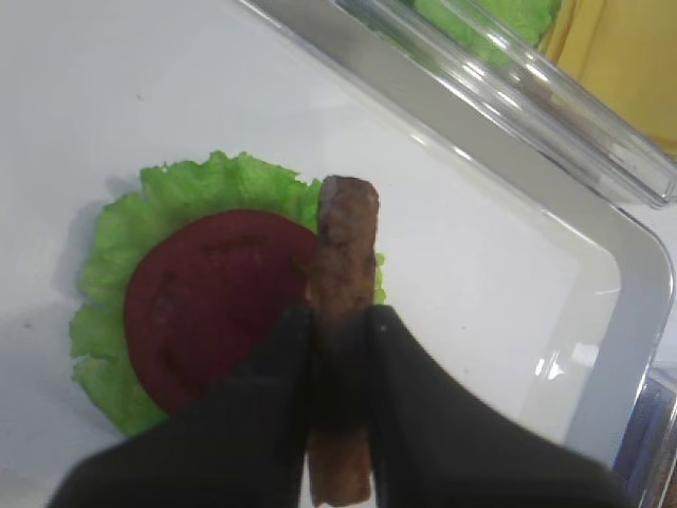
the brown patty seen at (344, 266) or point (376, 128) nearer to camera The brown patty seen at (344, 266) is in front.
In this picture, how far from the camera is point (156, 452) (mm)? Roughly 59 millimeters.
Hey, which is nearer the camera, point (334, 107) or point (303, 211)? point (303, 211)
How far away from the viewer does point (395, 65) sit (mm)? Close to 235 millimeters.
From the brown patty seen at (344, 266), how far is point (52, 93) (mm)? Roughly 156 millimeters.
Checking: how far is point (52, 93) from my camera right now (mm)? It's roughly 202 millimeters from the lens.
